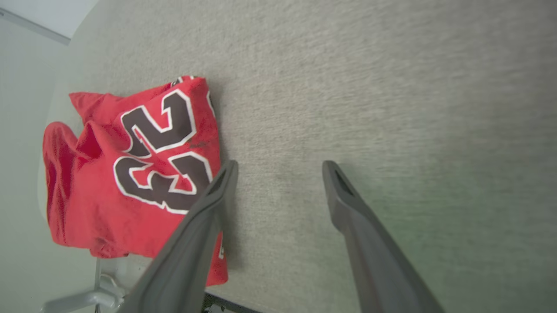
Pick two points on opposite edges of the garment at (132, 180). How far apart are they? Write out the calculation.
Real size ≈ 13.6 cm
Edge pixels: (127, 96), (138, 254)
Size in the image = √((138 − 127)² + (254 − 96)²) = 158 px
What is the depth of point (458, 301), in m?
0.090
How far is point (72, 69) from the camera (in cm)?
37.0
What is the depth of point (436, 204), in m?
0.096
